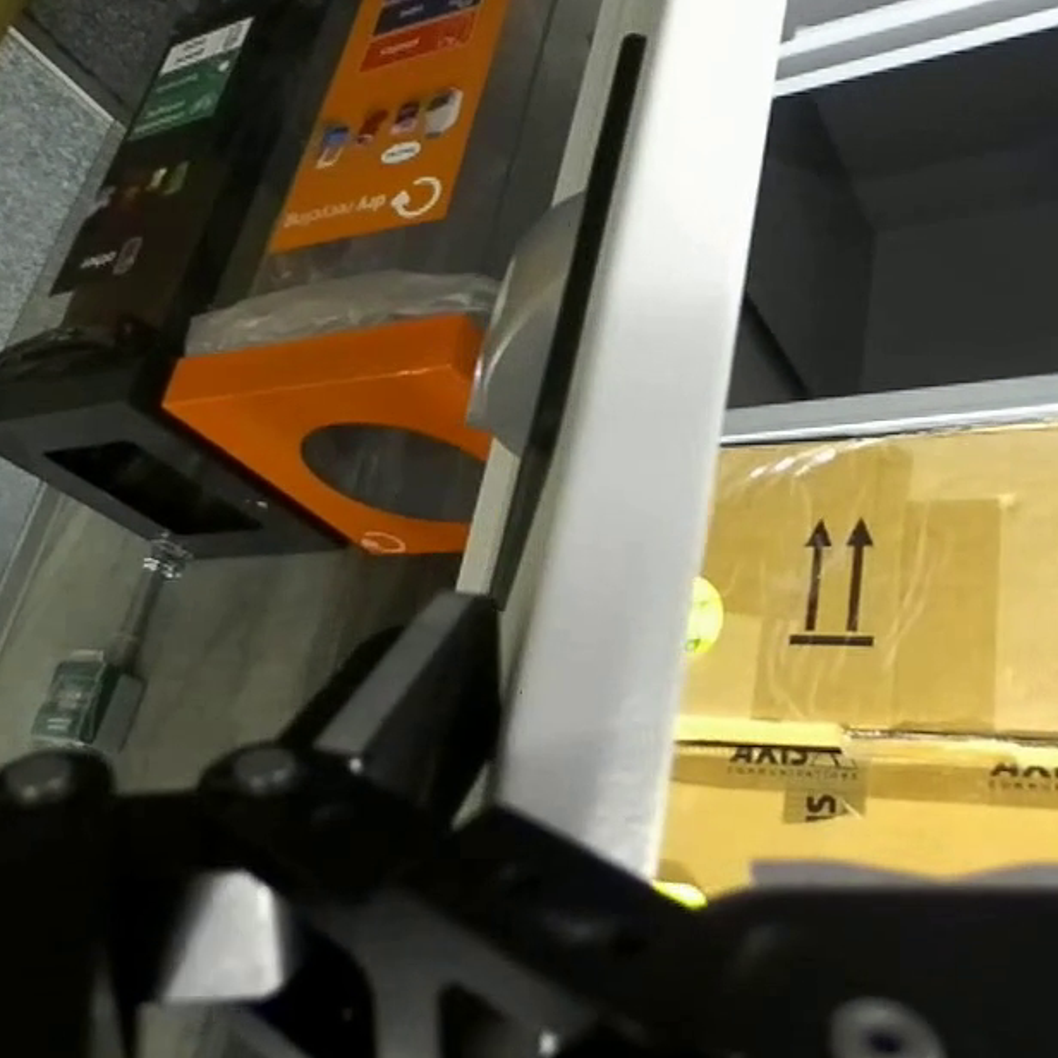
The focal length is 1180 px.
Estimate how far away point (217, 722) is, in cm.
126.0
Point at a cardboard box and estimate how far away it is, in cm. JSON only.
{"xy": [918, 552], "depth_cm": 70.3}
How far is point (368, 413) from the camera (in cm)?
97.7
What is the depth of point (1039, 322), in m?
1.374
